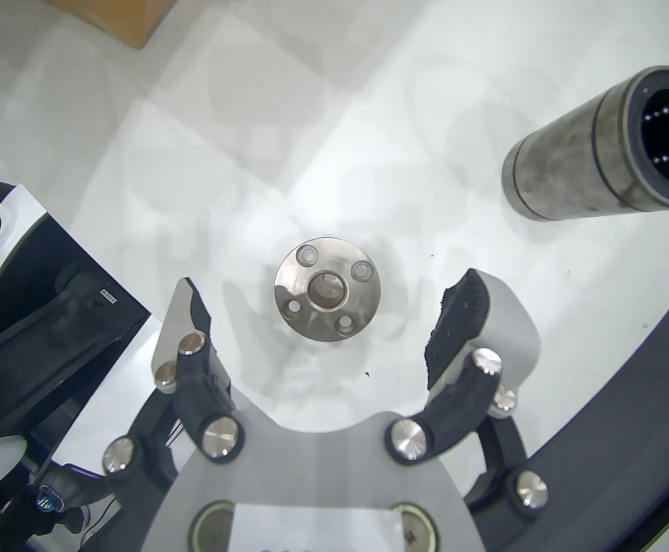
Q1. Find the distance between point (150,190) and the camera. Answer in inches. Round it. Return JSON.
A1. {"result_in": 6}

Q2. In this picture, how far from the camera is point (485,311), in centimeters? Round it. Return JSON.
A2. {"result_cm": 8}

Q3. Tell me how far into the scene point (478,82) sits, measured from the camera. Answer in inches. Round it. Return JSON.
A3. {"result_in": 5}

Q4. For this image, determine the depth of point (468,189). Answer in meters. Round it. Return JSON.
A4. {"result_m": 0.14}

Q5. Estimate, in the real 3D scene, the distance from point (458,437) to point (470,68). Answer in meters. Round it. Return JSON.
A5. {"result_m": 0.18}

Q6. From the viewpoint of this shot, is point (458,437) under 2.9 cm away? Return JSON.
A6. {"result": false}

